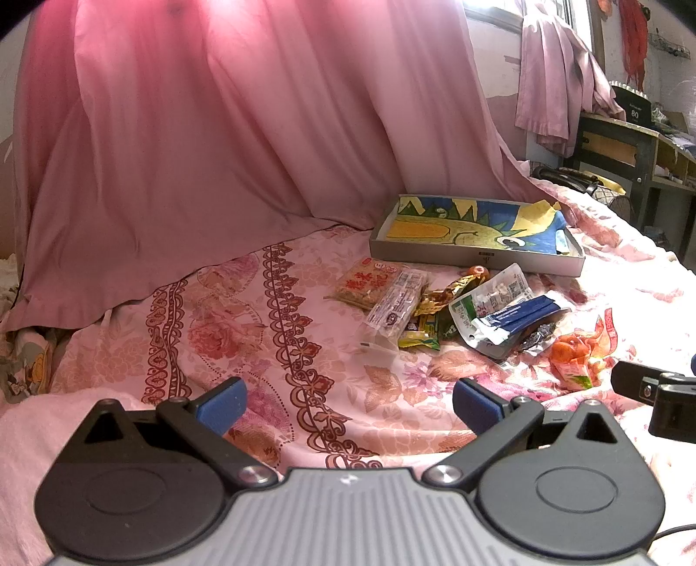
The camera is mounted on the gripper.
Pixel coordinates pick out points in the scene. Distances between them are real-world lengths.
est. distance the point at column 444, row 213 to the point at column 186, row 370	58cm.
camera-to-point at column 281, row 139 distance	54cm.
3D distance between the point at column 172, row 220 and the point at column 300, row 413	48cm.
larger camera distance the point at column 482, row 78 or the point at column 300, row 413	The point at column 482, row 78.
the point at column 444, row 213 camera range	66cm.
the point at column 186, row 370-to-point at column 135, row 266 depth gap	17cm.
